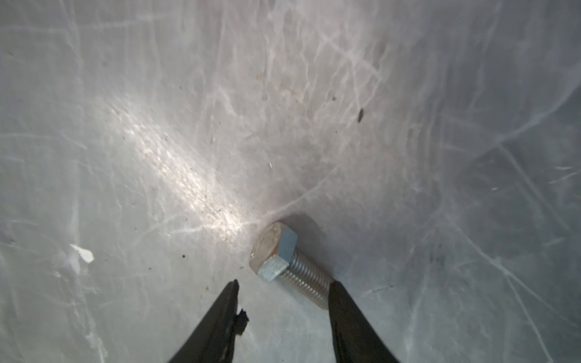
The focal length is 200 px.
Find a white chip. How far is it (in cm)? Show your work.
Location: (83, 253)
Endpoints: (76, 245), (92, 261)
Apparent span = √((92 - 76)² + (261 - 245)²) = 23 px
Actual span ≈ 1.2 cm
Distance from the camera = focal length × actual span / apparent span = 200 × 1.2 / 23 = 10.4 cm
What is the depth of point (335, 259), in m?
0.115
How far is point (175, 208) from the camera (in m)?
0.108
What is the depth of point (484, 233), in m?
0.110
